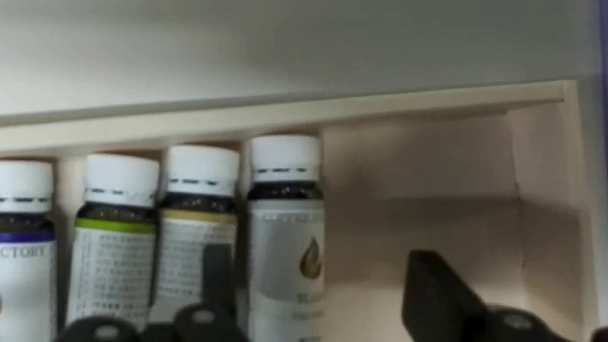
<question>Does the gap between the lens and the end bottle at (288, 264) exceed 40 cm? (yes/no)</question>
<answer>no</answer>
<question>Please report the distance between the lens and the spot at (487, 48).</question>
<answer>around 24.1 cm</answer>
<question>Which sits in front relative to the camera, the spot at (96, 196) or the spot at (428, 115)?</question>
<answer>the spot at (96, 196)</answer>
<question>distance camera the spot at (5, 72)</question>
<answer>around 18.2 cm</answer>
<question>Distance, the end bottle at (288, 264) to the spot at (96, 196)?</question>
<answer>around 6.2 cm</answer>
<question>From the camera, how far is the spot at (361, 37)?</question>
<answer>around 22.4 cm</answer>
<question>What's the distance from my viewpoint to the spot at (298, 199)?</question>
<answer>around 19.7 cm</answer>
